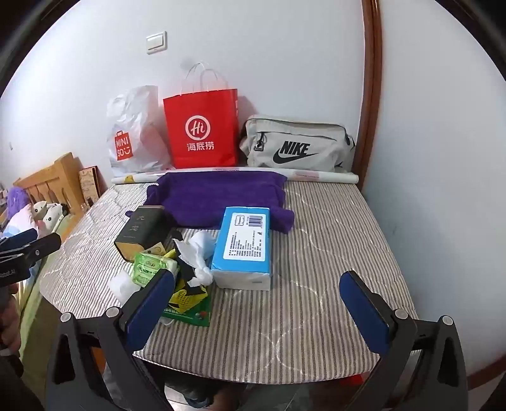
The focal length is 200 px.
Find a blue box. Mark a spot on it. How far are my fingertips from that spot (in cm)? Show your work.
Where the fingertips would meet: pixel (258, 268), depth ≈ 12.9 cm
Blue box: pixel (241, 259), depth ≈ 29.0 cm
Ahead = object depth − fingertip depth = 29.0 − 12.9 = 16.1 cm
Right of the fingertips ≈ -2.5 cm
Down from the fingertips ≈ 3.0 cm
Total distance = √(ahead² + right² + down²) = √(16.1² + (-2.5)² + 3.0²) = 16.6 cm
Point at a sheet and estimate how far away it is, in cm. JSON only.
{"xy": [296, 331], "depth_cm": 25.1}
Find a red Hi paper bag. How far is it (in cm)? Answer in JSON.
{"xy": [202, 126], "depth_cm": 55.7}
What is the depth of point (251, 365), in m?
0.212
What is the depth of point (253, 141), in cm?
60.7
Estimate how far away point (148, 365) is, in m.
0.203
